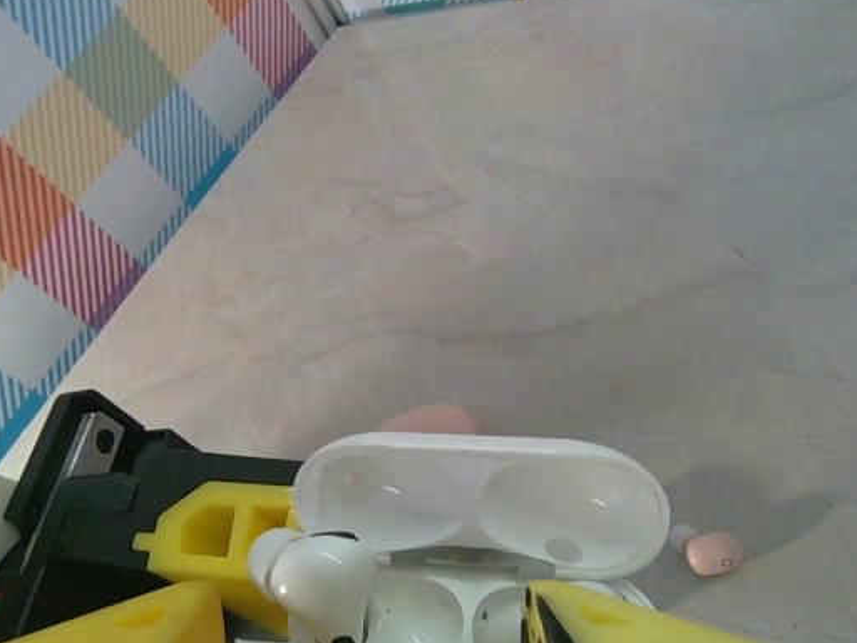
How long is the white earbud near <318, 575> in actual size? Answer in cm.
2.1 centimetres.
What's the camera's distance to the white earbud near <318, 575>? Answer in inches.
3.9 inches.
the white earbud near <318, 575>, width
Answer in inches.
0.6 inches.
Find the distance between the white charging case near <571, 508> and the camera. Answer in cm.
10.6 centimetres.
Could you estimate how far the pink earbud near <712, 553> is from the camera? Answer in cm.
26.6 centimetres.
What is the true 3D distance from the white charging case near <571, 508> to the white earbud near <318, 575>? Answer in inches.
1.6 inches.
